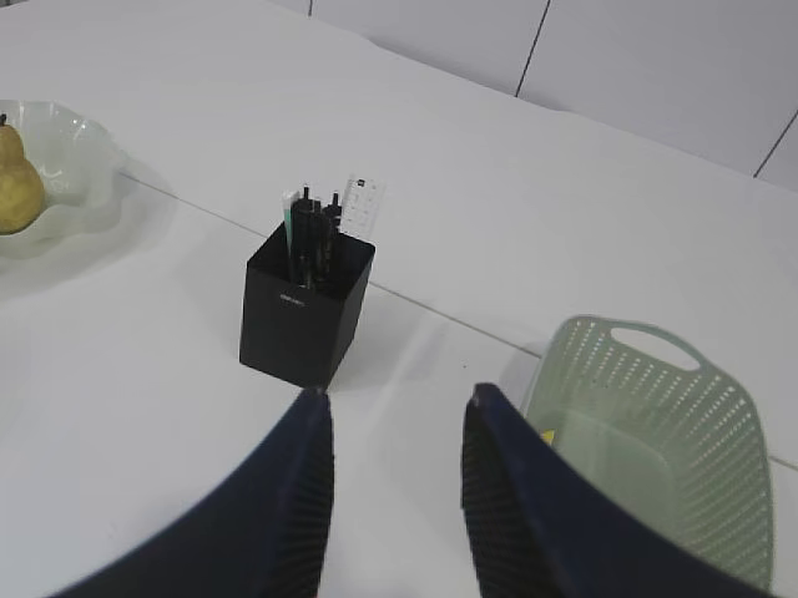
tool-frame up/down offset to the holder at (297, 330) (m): down: 0.15
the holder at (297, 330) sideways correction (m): left: 0.07
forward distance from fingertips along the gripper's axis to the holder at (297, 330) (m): 0.29
